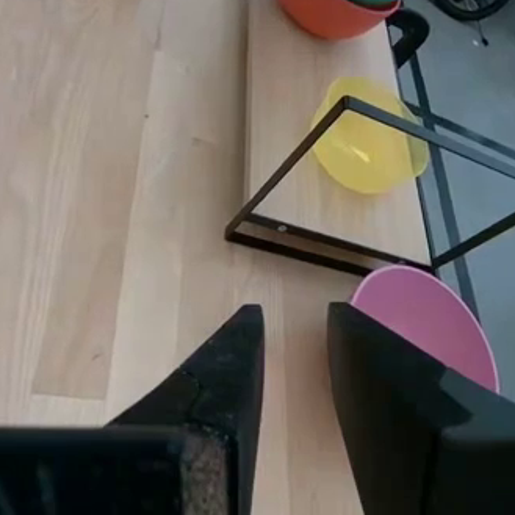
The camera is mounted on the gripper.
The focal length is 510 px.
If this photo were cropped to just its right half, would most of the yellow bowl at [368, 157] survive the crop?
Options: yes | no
yes
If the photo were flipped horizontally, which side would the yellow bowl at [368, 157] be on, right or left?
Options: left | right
left
